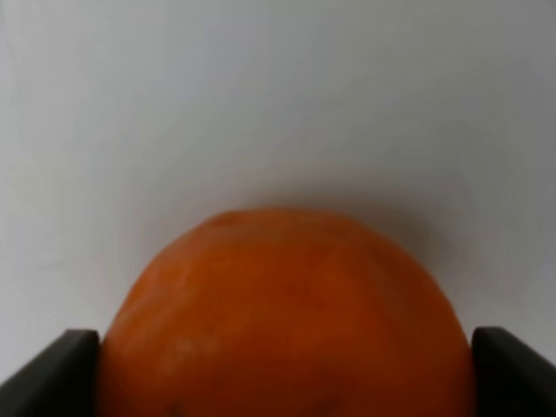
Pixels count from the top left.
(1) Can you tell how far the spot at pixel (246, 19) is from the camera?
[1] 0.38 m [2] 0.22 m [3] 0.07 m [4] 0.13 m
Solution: 4
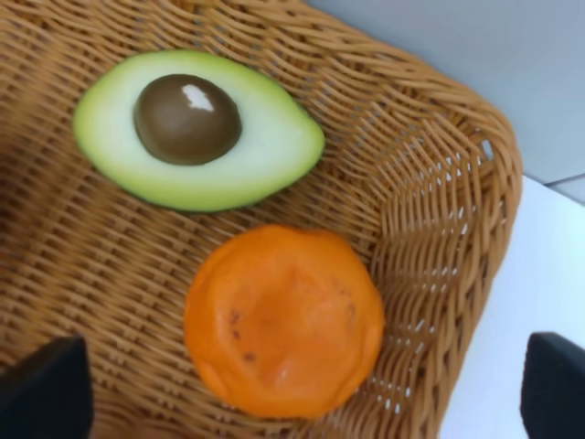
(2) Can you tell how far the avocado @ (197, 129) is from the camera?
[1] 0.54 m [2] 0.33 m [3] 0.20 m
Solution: 3
